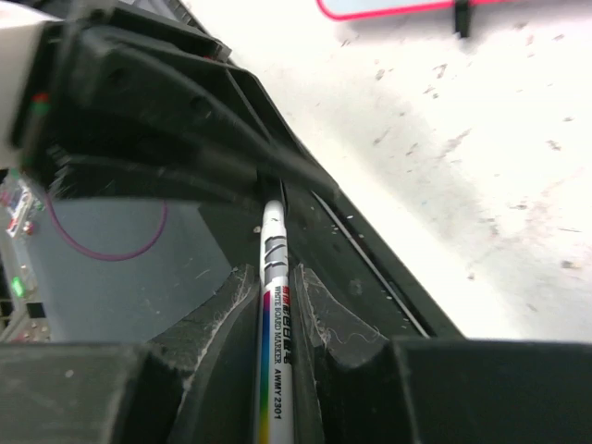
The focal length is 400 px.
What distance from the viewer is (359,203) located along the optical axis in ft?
1.335

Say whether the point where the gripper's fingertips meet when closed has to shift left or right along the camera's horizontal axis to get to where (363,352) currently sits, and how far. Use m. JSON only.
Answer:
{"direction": "right", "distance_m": 0.020}

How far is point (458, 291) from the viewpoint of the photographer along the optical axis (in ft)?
1.146

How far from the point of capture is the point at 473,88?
366mm

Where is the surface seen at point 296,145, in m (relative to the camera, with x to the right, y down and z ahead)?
(0.000, -0.038, 0.201)

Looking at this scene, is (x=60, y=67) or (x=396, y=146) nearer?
(x=60, y=67)

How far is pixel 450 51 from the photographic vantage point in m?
0.381

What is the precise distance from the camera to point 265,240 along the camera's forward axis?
0.489ft

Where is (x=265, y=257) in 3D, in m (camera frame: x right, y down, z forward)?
(-0.011, 0.012, 0.140)

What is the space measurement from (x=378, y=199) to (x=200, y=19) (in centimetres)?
38.7

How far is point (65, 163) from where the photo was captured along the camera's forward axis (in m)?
0.134

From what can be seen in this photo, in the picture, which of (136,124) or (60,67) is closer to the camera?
(60,67)

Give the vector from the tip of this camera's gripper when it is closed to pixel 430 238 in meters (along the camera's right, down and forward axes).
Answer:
(0.130, -0.003, 0.218)

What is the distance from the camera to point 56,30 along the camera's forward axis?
12.5 centimetres

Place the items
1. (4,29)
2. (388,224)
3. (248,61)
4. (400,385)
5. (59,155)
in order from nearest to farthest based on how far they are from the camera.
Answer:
(400,385)
(4,29)
(59,155)
(388,224)
(248,61)

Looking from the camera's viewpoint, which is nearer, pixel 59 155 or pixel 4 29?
pixel 4 29

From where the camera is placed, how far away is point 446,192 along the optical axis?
366mm

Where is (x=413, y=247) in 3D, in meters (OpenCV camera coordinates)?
(0.109, 0.023, 0.374)

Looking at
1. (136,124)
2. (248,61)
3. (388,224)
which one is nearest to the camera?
(136,124)

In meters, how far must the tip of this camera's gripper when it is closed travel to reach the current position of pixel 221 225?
0.356

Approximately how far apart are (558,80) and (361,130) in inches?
6.76

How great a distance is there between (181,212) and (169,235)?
0.120 ft

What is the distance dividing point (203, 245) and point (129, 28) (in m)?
0.375

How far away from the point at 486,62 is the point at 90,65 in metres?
0.350

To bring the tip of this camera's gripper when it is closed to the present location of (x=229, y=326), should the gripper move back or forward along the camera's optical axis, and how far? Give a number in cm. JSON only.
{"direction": "back", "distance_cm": 6.6}

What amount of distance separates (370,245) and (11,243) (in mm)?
737

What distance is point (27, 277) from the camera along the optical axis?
2.364ft
